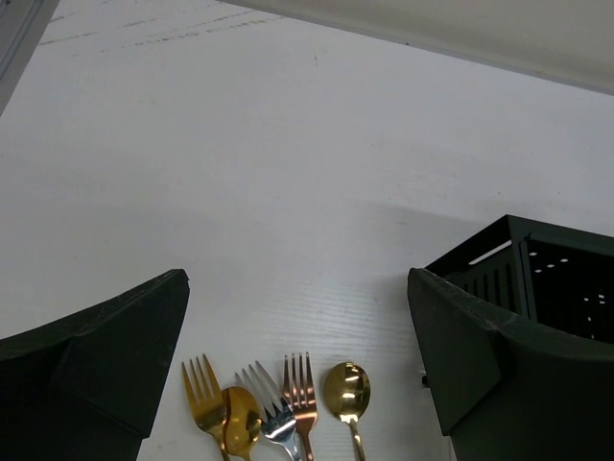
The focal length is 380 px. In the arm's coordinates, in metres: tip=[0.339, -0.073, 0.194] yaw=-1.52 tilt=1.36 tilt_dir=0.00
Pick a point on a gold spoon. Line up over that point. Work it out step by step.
Gold spoon: pixel (242, 432)
Spot straight below the gripper: (255, 352)
Gap right in the image ≈ -0.007 m
Gap up in the image ≈ -0.060 m
Image right, in the arm's axes = (cos(yaw), sin(yaw)) = (cos(-1.52), sin(-1.52)) = (0.051, -0.999)
Image up, in the arm's axes = (-sin(yaw), cos(yaw)) = (0.999, 0.051)
Move = gap right × image right + gap up × image up = -0.007 × (0.051, -0.999) + (-0.060) × (0.999, 0.051) = (-0.060, 0.004) m
New position = tip + move = (0.339, -0.073) + (-0.060, 0.004) = (0.279, -0.069) m
Length of the move = √((-0.060)² + 0.004²) = 0.060 m
Already lined up (within 0.02 m)? 0.060 ≥ 0.02, so no
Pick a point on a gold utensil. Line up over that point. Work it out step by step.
Gold utensil: pixel (207, 405)
Spot straight below the gripper: (255, 352)
Gap right in the image ≈ -0.034 m
Gap up in the image ≈ -0.041 m
Image right, in the arm's axes = (cos(yaw), sin(yaw)) = (cos(-1.52), sin(-1.52)) = (0.051, -0.999)
Image up, in the arm's axes = (-sin(yaw), cos(yaw)) = (0.999, 0.051)
Move = gap right × image right + gap up × image up = -0.034 × (0.051, -0.999) + (-0.041) × (0.999, 0.051) = (-0.043, 0.032) m
New position = tip + move = (0.339, -0.073) + (-0.043, 0.032) = (0.296, -0.041) m
Length of the move = √((-0.043)² + 0.032²) = 0.054 m
Already lined up (within 0.02 m)? 0.054 ≥ 0.02, so no
